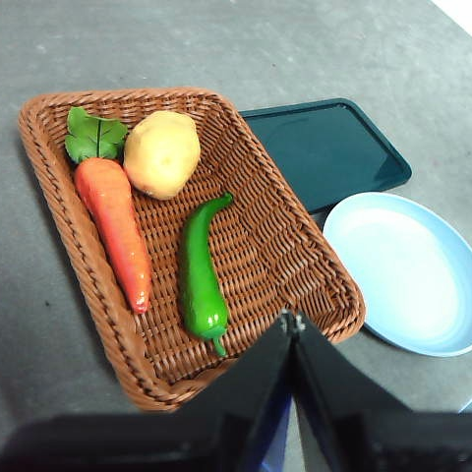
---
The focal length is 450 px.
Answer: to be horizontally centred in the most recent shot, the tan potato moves right.
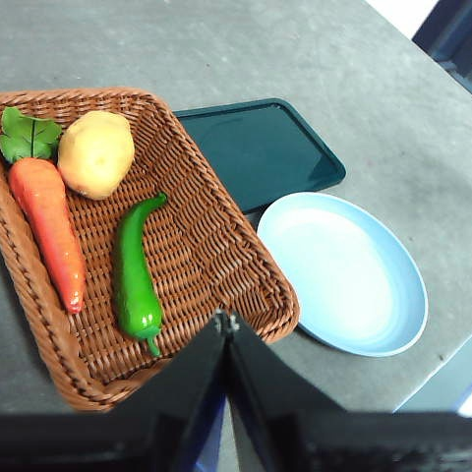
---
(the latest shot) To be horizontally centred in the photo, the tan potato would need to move right.
